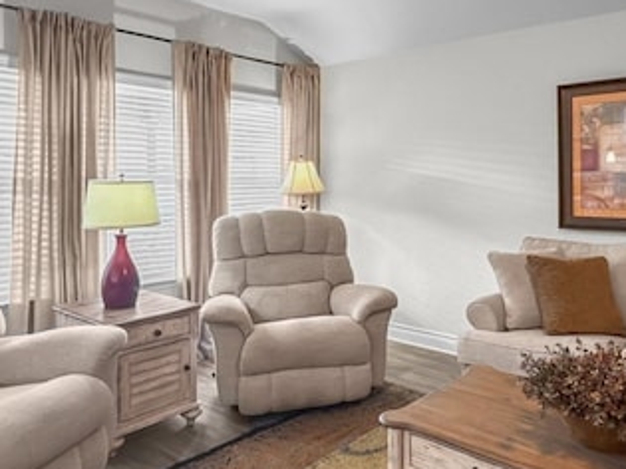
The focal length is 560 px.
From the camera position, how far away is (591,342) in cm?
280

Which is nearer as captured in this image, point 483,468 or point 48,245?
point 483,468

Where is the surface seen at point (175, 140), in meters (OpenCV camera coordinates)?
(-0.98, -0.68, 4.32)

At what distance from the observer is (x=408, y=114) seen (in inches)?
184

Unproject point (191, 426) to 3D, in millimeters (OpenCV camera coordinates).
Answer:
(-645, 1053, 3096)

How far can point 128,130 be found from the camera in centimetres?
412

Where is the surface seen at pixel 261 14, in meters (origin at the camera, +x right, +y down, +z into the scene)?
(-0.38, -1.74, 4.68)

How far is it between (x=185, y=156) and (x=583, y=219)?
287 centimetres

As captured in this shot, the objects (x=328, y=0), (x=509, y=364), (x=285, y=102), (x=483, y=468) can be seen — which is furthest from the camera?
(x=285, y=102)

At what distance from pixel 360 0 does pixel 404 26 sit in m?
0.39

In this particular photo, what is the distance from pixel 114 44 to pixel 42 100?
2.07 feet

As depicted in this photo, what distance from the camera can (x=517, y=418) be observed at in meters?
1.84

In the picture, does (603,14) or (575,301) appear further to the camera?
(603,14)

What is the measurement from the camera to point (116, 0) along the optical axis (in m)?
4.01

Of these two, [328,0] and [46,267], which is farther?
[328,0]

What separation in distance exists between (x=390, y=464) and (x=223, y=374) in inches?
59.2

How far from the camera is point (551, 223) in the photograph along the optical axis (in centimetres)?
384

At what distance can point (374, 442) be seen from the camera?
2.77m

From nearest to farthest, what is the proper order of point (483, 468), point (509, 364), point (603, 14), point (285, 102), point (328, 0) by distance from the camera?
point (483, 468)
point (509, 364)
point (603, 14)
point (328, 0)
point (285, 102)

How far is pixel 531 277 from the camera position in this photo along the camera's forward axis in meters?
3.13

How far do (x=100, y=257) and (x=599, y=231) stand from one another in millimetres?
3313

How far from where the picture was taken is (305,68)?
5151 millimetres

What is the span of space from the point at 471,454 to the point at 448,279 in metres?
2.85
